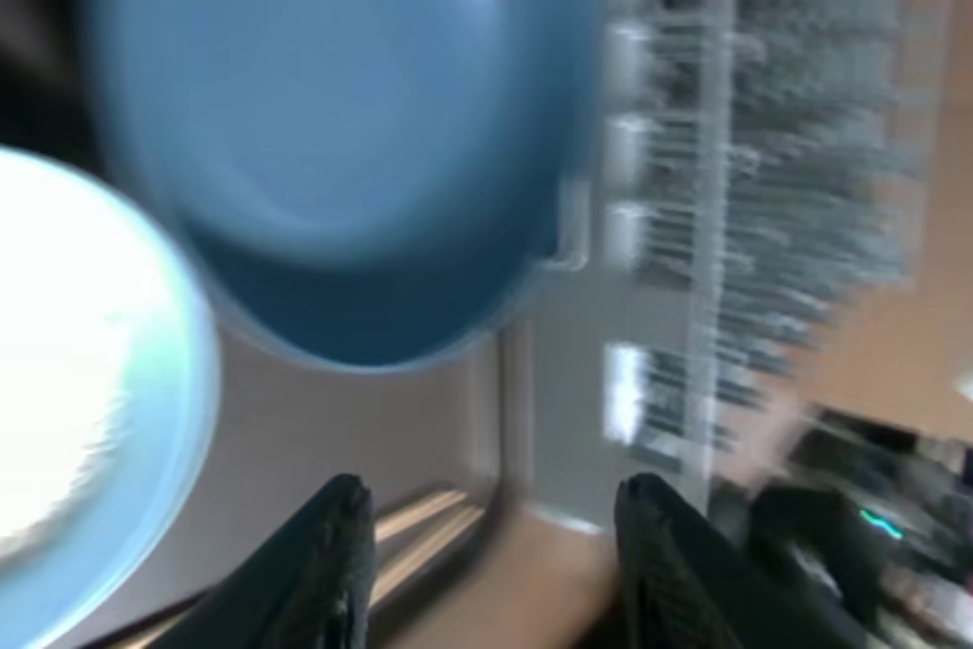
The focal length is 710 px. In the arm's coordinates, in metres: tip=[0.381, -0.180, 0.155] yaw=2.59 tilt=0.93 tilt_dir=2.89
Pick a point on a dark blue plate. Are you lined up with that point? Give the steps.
Dark blue plate: pixel (342, 18)
Going straight down, the gripper lands at: (48, 311)
Offset right in the image ≈ 0.113 m
Offset up in the image ≈ 0.085 m
Image right, in the arm's axes = (cos(yaw), sin(yaw)) = (cos(2.59), sin(2.59)) = (-0.852, 0.524)
Image up, in the arm's axes = (-sin(yaw), cos(yaw)) = (-0.524, -0.852)
Move = offset right · image right + offset up · image up = 0.113 · (-0.852, 0.524) + 0.085 · (-0.524, -0.852) = (-0.141, -0.013) m
Goal = tip + move = (0.381, -0.180) + (-0.141, -0.013) = (0.240, -0.193) m
Distance to move = √((-0.141)² + (-0.013)²) = 0.142 m
Lined up (within 0.02 m)? 0.142 ≥ 0.02, so no
